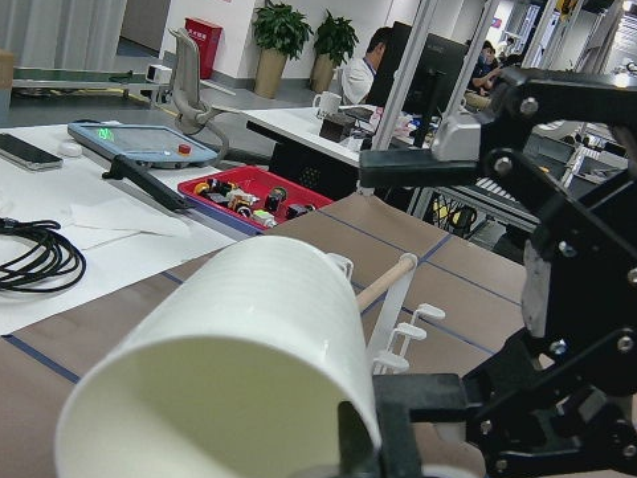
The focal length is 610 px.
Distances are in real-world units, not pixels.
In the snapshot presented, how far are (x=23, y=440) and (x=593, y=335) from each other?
471 millimetres

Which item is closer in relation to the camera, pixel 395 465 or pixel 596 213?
pixel 395 465

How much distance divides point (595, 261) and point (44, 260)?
841mm

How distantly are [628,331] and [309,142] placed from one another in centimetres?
188.3

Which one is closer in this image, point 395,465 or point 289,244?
point 395,465

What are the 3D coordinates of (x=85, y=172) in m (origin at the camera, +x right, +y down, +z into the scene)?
(-0.469, -0.134, 1.246)

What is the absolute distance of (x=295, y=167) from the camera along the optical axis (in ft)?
7.114

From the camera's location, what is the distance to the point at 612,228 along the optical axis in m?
0.201

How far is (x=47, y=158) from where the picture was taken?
1234 millimetres

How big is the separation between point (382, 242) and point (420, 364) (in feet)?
1.319

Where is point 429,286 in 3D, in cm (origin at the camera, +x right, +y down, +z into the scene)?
(19.3, 8.3, 106.5)

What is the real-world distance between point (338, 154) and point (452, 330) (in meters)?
1.133

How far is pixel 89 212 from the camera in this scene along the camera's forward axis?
3.577 ft

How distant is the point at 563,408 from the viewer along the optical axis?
0.236 m

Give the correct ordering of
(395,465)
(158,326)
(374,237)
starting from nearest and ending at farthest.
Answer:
(395,465) → (158,326) → (374,237)

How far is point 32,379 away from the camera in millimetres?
578

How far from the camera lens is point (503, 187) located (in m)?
0.191

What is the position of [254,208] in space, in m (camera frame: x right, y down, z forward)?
(-0.133, -0.064, 1.291)

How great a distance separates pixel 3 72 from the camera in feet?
9.544

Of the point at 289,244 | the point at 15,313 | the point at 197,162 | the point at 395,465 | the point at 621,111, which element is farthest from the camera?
the point at 197,162

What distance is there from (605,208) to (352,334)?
0.096 metres

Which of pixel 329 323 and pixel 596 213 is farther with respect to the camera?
pixel 596 213

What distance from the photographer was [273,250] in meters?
0.209
